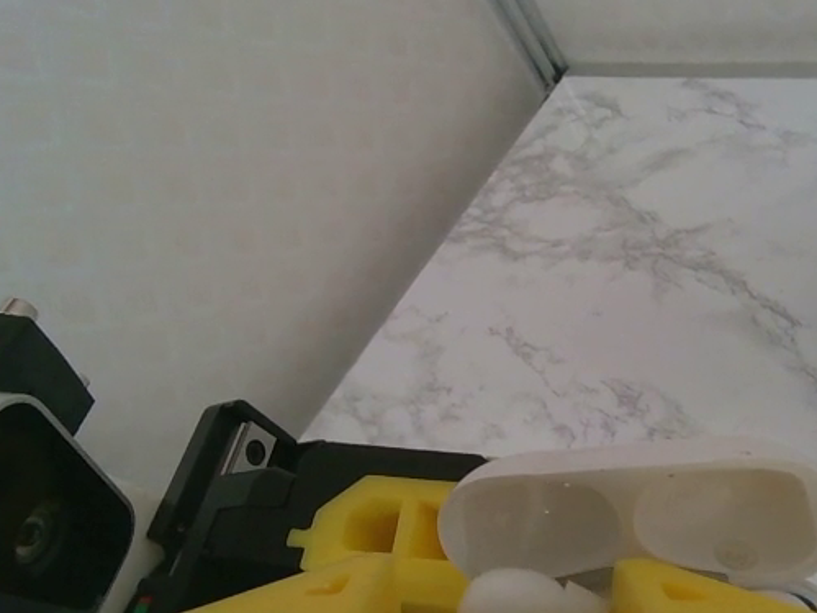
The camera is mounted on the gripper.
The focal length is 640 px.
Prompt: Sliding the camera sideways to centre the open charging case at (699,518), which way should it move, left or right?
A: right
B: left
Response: A

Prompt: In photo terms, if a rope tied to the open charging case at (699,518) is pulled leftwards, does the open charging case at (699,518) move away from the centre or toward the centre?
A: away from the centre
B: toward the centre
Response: B

